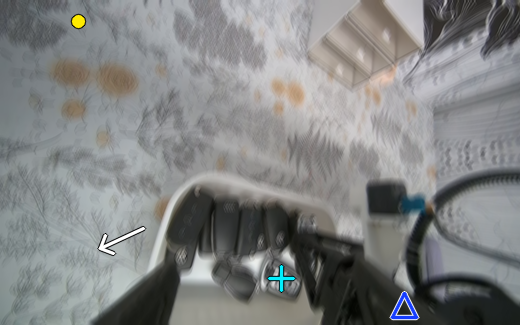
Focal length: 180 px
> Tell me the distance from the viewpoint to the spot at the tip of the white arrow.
About 19.9 cm.
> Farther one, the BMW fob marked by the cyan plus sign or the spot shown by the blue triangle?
It would be the BMW fob marked by the cyan plus sign.
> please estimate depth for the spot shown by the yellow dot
The depth is 21.1 cm.
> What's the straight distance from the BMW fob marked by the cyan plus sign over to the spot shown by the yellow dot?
Just about 40.6 cm.
